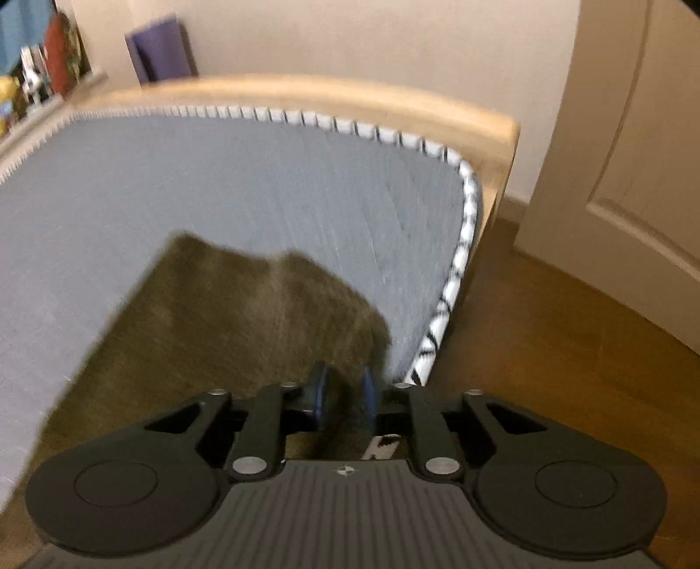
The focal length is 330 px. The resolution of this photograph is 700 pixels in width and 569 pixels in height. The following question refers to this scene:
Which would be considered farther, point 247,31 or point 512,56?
point 247,31

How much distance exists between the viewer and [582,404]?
532 mm

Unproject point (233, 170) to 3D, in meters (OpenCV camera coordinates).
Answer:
(-0.152, -0.170, 0.385)

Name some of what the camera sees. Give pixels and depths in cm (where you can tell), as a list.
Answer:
- white door [621,153]
- mattress [219,184]: 37.0 cm

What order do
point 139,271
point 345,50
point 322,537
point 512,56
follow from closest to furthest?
point 322,537
point 139,271
point 512,56
point 345,50

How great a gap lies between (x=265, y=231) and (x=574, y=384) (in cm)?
66.2

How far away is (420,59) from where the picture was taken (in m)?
0.586

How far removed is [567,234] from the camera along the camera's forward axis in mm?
637

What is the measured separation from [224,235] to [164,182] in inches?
7.47

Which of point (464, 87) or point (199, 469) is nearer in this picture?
point (199, 469)

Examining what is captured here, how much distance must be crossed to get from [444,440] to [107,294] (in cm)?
35.8

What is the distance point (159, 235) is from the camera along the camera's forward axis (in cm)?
32.5

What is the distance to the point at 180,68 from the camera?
0.789m

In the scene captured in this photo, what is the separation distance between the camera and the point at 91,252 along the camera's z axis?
0.322m

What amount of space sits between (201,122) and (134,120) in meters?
0.308

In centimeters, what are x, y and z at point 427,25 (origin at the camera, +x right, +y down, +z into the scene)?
(17.1, -60.3, 51.2)

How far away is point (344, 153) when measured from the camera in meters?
0.379

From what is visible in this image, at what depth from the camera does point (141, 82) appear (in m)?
0.760
